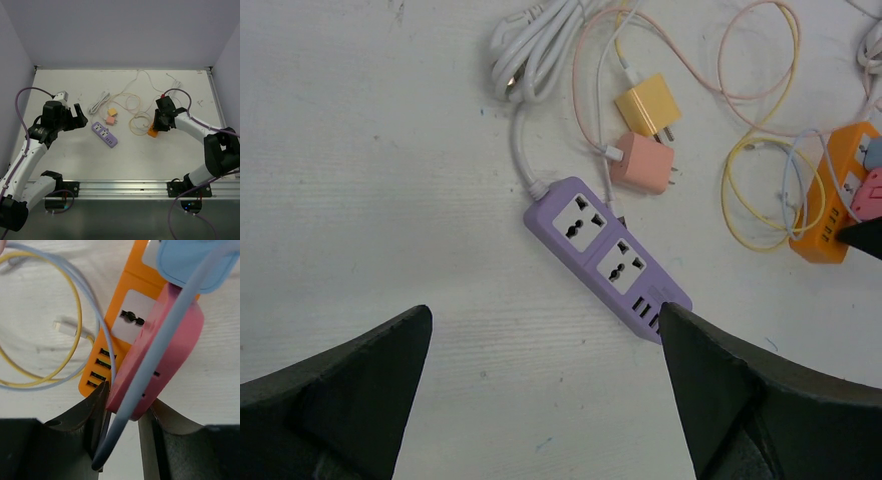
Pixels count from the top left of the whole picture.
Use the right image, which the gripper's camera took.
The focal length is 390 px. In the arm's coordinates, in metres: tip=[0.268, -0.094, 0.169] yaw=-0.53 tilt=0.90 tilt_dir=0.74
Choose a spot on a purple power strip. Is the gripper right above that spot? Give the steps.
Purple power strip: at (606, 258)
Spot straight below the gripper: (480, 275)
Gap right in the image ≈ 0.092 m
Gap up in the image ≈ 0.013 m
Image right, in the arm's axes = (cos(yaw), sin(yaw)) = (cos(-0.53), sin(-0.53)) = (0.863, -0.506)
Image up, in the arm's axes = (-sin(yaw), cos(yaw)) = (0.506, 0.863)
Move = gap right × image right + gap up × image up = 0.092 × (0.863, -0.506) + 0.013 × (0.506, 0.863) = (0.086, -0.035) m
Goal = tip + move = (0.268, -0.094) + (0.086, -0.035) = (0.354, -0.129) m
Distance to move = √(0.086² + (-0.035)²) = 0.093 m
Lined up (within 0.02 m)? 0.093 ≥ 0.02, so no
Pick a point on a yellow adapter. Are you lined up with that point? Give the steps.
Yellow adapter: at (646, 105)
Spot straight below the gripper: (480, 275)
Gap right in the image ≈ 0.130 m
Gap up in the image ≈ 0.138 m
Image right, in the arm's axes = (cos(yaw), sin(yaw)) = (cos(-0.53), sin(-0.53)) = (0.863, -0.506)
Image up, in the arm's axes = (-sin(yaw), cos(yaw)) = (0.506, 0.863)
Move = gap right × image right + gap up × image up = 0.130 × (0.863, -0.506) + 0.138 × (0.506, 0.863) = (0.182, 0.053) m
Goal = tip + move = (0.268, -0.094) + (0.182, 0.053) = (0.450, -0.041) m
Distance to move = √(0.182² + 0.053²) = 0.190 m
Lined up (within 0.02 m)? 0.190 ≥ 0.02, so no
